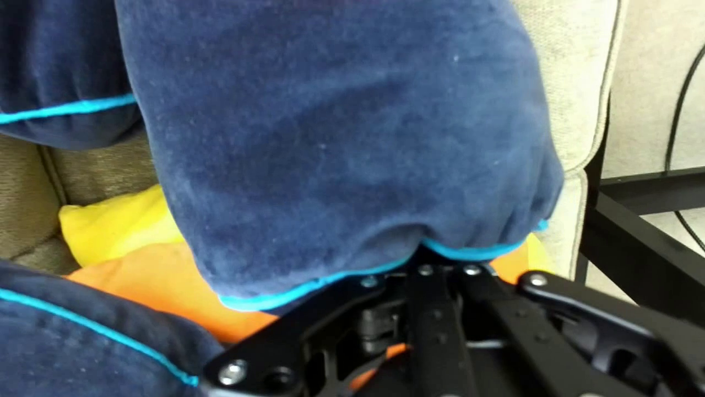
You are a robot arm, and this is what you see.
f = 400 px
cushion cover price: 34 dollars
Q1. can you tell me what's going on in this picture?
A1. a black gripper is up against a navy cushion with bright blue trim on a beige couch, with more navy cushions and some orange and yellow fabric around it.

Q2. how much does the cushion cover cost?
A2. 34 dollars

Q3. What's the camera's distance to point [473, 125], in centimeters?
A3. about 11.3 cm

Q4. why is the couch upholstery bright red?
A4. it isn't red, the couch is beige.

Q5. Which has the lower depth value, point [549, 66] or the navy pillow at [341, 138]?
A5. the navy pillow at [341, 138]

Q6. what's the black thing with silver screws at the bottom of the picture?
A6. a robot gripper

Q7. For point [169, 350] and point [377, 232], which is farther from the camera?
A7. point [169, 350]

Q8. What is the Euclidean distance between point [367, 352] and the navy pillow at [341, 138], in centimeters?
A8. about 6.5 cm

